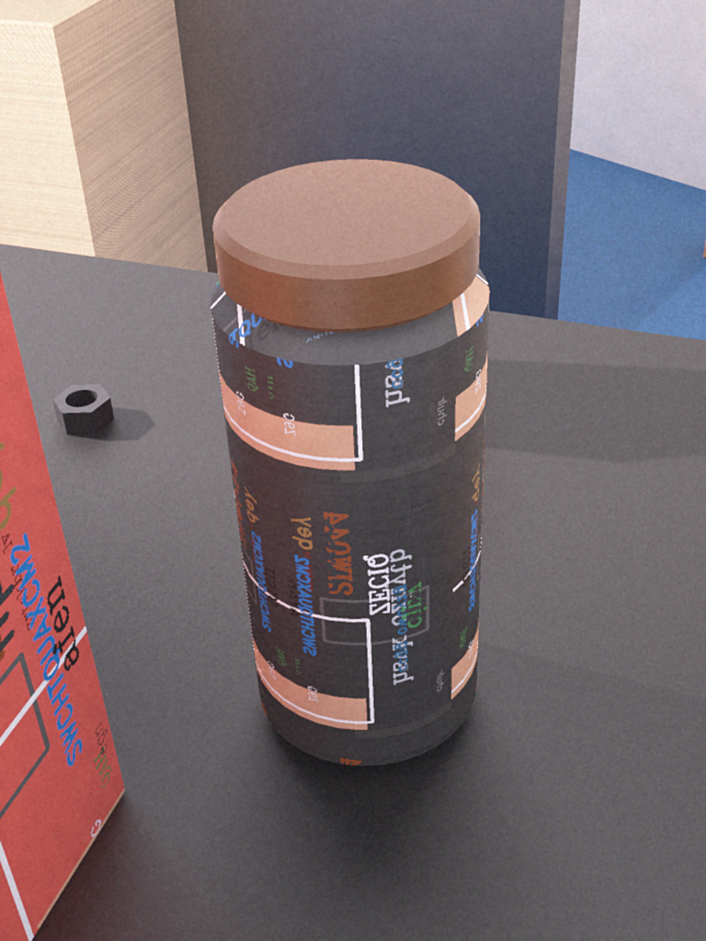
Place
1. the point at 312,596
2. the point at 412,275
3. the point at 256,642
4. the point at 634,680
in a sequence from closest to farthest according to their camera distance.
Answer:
1. the point at 412,275
2. the point at 312,596
3. the point at 256,642
4. the point at 634,680

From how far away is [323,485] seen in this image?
25.9 cm

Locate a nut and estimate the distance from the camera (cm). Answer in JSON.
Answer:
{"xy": [84, 409], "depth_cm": 44.9}

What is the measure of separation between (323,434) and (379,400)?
0.01 metres

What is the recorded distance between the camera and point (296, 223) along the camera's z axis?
0.25 meters

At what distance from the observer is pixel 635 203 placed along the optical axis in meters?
2.77

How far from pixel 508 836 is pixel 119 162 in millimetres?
1647

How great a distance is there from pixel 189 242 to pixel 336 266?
1.89 meters

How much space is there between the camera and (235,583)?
38.2 cm

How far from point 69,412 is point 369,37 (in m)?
1.49

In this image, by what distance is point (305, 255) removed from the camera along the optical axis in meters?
0.24

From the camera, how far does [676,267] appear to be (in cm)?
250.9

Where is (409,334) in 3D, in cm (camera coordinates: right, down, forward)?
(1.2, -2.8, 24.3)

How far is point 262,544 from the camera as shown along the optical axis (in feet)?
0.92

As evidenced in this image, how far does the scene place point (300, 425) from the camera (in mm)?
251

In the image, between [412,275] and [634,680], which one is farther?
[634,680]

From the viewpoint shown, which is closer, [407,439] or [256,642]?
[407,439]

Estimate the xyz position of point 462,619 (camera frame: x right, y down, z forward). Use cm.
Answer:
(2.8, 3.8, 30.0)
